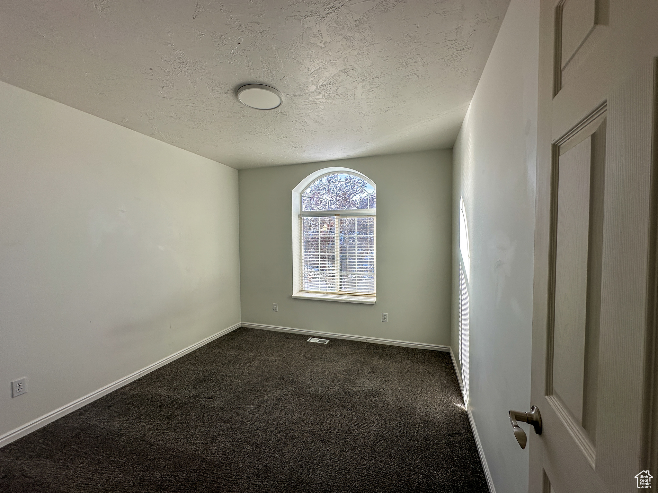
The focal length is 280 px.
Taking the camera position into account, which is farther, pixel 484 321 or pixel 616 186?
pixel 484 321

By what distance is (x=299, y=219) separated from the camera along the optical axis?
13.9ft

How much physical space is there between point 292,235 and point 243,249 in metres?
0.85

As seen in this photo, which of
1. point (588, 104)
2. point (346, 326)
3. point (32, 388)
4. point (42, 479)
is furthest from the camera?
point (346, 326)

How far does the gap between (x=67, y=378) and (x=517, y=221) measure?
3.22 meters

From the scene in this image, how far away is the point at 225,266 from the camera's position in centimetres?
405

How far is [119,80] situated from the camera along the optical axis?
186cm

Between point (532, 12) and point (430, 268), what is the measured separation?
2.71 m

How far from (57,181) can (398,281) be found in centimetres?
341

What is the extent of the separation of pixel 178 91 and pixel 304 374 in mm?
2658

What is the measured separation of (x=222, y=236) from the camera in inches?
158

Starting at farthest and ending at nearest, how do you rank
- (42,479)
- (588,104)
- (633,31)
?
1. (42,479)
2. (588,104)
3. (633,31)

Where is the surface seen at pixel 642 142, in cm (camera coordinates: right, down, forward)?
(40, -13, 37)

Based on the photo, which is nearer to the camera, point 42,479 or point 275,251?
point 42,479

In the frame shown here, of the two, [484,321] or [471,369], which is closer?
[484,321]

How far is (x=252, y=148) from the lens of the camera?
10.7ft

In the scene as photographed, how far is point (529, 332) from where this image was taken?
3.38 feet

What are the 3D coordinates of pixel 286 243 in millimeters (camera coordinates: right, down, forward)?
(-608, -39, 4090)

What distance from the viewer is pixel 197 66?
5.62 feet

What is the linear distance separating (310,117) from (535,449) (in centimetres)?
247

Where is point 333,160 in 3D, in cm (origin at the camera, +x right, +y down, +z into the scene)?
(7, -115, 381)

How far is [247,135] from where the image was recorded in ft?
9.32

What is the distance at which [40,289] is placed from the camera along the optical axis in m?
2.07
